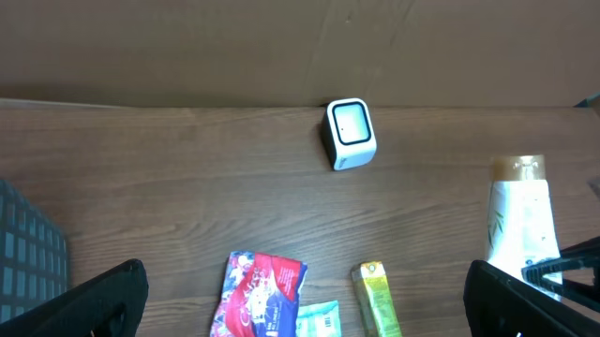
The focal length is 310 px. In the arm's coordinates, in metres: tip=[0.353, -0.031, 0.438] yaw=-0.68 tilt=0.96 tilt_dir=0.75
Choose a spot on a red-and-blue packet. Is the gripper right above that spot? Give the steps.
Red-and-blue packet: pixel (257, 310)
Where the gripper would land: (247, 319)
Error right in the picture ≈ 0.013 m
Error up in the picture ≈ 0.011 m
Picture right, in the arm's axes = (cos(yaw), sin(yaw)) = (cos(-0.68), sin(-0.68)) = (0.778, -0.629)
Picture up, in the arm's axes = (-sin(yaw), cos(yaw)) = (0.629, 0.778)
Move = error right · picture right + error up · picture up = 0.013 · (0.778, -0.629) + 0.011 · (0.629, 0.778) = (0.017, 0.000) m
New position = tip + move = (0.353, -0.031) + (0.017, 0.000) = (0.370, -0.031) m
Length of the move = √(0.017² + 0.000²) = 0.017 m
Lined up (within 0.02 m)? 0.017 < 0.02, so yes
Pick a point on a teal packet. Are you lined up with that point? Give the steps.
Teal packet: pixel (317, 321)
Where the gripper would land: (247, 319)
Error right in the picture ≈ 0.112 m
Error up in the picture ≈ -0.001 m
Picture right, in the arm's axes = (cos(yaw), sin(yaw)) = (cos(-0.68), sin(-0.68)) = (0.778, -0.629)
Picture up, in the arm's axes = (-sin(yaw), cos(yaw)) = (0.629, 0.778)
Move = error right · picture right + error up · picture up = 0.112 · (0.778, -0.629) + (-0.001) · (0.629, 0.778) = (0.087, -0.071) m
New position = tip + move = (0.353, -0.031) + (0.087, -0.071) = (0.440, -0.102) m
Length of the move = √(0.087² + (-0.071)²) = 0.112 m
Lined up (within 0.02 m)? 0.112 ≥ 0.02, so no
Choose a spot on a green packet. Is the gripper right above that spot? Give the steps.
Green packet: pixel (376, 302)
Where the gripper would land: (247, 319)
Error right in the picture ≈ 0.200 m
Error up in the picture ≈ 0.026 m
Picture right, in the arm's axes = (cos(yaw), sin(yaw)) = (cos(-0.68), sin(-0.68)) = (0.778, -0.629)
Picture up, in the arm's axes = (-sin(yaw), cos(yaw)) = (0.629, 0.778)
Move = error right · picture right + error up · picture up = 0.200 · (0.778, -0.629) + 0.026 · (0.629, 0.778) = (0.172, -0.106) m
New position = tip + move = (0.353, -0.031) + (0.172, -0.106) = (0.525, -0.137) m
Length of the move = √(0.172² + (-0.106)²) = 0.202 m
Lined up (within 0.02 m)? 0.202 ≥ 0.02, so no
